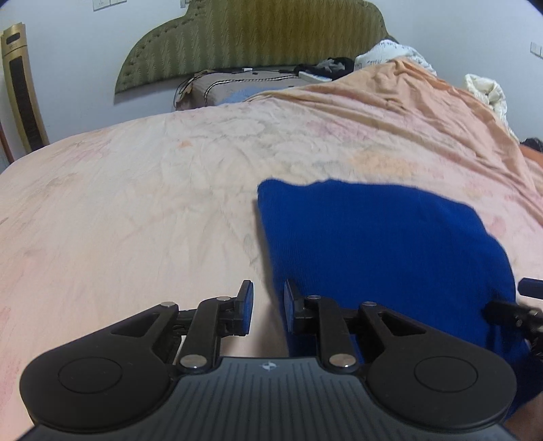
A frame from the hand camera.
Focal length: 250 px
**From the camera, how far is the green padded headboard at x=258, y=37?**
1.099 m

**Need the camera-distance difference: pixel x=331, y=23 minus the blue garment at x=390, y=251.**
0.993 m

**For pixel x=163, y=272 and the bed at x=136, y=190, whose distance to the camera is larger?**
the bed at x=136, y=190

